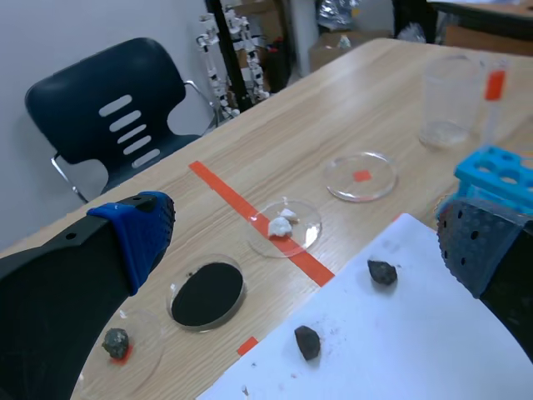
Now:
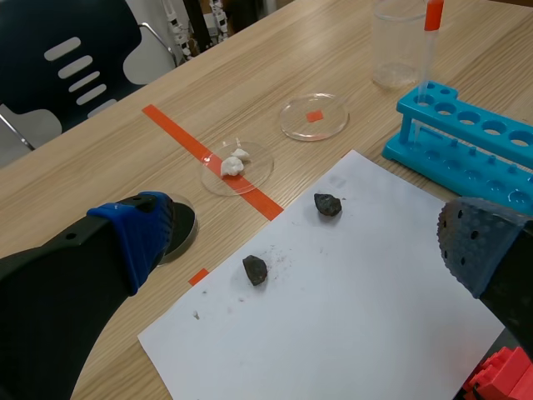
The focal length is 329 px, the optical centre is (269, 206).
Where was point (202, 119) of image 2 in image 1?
[248, 176]
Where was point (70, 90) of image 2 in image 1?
[118, 141]
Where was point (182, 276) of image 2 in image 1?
[230, 344]
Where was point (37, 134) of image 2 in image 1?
[86, 183]
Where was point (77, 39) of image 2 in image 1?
[129, 96]
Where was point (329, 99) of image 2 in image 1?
[375, 158]
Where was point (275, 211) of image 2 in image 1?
[325, 276]
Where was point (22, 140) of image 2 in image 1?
[73, 188]
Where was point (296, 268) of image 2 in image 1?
[351, 342]
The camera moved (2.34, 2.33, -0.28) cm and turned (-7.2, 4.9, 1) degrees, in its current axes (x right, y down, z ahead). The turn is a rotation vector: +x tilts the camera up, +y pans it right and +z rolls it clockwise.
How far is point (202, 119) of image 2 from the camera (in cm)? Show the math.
Same point in image 1: (248, 176)
Lens distortion: small
Corrected for the turn = (248, 176) rotated by (7.2, -4.9, -1) degrees = (218, 134)
Disparity in x = 218 - 202 = 16 px
Pixels from centre = 218 - 269 = -51 px
Depth = (focal length * move right - pixels from centre * move ahead) / disparity = (329 * 2.34 - (-51) * (-0.28)) / 16 = (769.86 - 14.28) / 16 = 755.58 / 16 = 47.2 cm
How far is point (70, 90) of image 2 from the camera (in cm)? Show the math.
Same point in image 1: (118, 141)
Lens distortion: small
Corrected for the turn = (118, 141) rotated by (7.2, -4.9, -1) degrees = (75, 96)
Disparity in y = 96 - 90 = 6 px, too small to triangulate
Depth: about 99.0 cm
